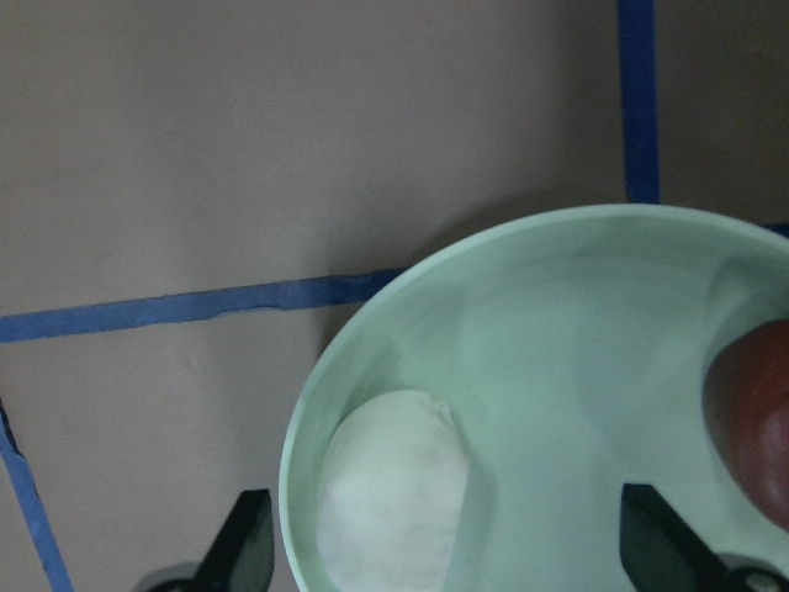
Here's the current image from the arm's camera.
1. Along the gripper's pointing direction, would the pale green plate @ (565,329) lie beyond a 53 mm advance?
No
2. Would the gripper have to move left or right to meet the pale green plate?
right
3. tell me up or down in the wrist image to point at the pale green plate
up
